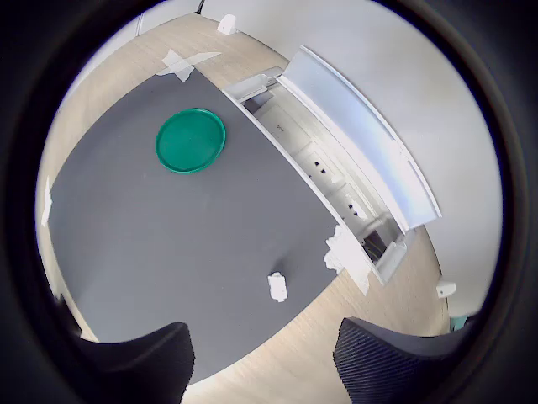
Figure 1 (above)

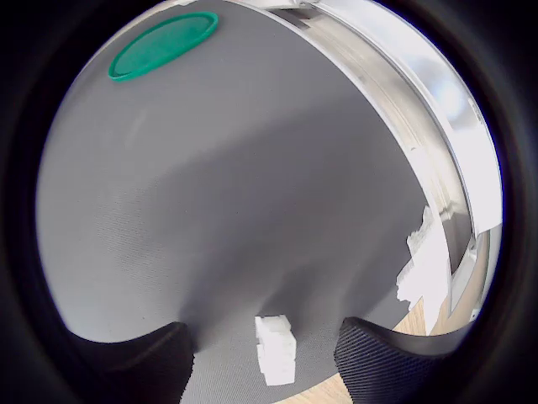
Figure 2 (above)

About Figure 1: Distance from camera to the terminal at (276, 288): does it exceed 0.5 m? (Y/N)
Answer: N
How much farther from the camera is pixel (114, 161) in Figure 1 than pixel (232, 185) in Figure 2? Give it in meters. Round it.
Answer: 0.14
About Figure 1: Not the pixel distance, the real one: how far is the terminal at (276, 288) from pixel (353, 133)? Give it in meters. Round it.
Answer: 0.22
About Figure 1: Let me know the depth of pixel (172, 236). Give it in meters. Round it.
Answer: 0.23
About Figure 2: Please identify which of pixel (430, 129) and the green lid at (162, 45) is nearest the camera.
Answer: green lid at (162, 45)
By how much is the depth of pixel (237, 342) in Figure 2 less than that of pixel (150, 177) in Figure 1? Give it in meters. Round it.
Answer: 0.15
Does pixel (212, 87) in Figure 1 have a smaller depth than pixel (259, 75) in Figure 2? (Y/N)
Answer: N
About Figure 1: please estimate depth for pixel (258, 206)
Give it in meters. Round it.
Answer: 0.26
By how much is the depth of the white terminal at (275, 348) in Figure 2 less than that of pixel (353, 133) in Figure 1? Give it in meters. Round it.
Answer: 0.23
